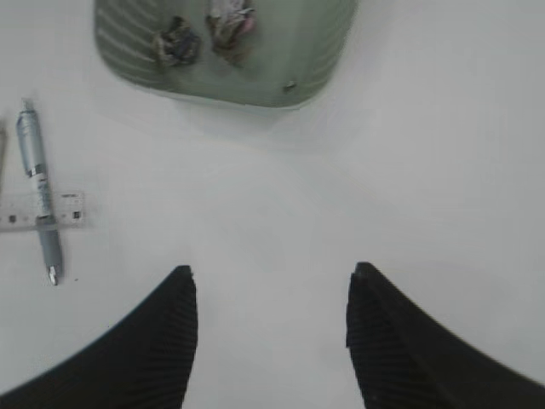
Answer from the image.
| L/R of the grey pen seen at 29,134 w.r.t. gripper | Left |
| forward reach from the jaw tips to the grey pen seen at 29,134 | 22.5 cm |
